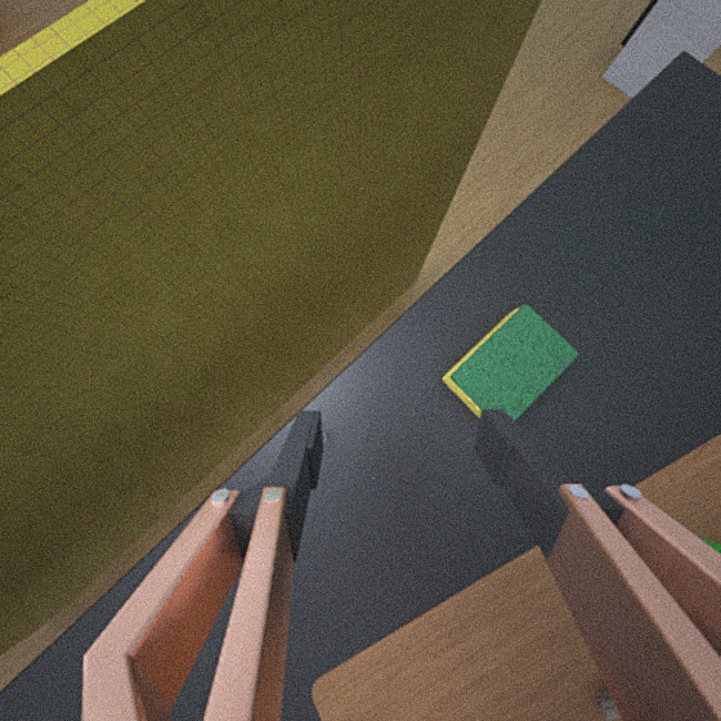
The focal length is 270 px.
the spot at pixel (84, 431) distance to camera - 35.6 centimetres
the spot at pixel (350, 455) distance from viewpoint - 23.9 centimetres
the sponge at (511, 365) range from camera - 22.6 centimetres
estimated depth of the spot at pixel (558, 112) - 137.4 centimetres
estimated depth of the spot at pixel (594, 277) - 26.7 centimetres
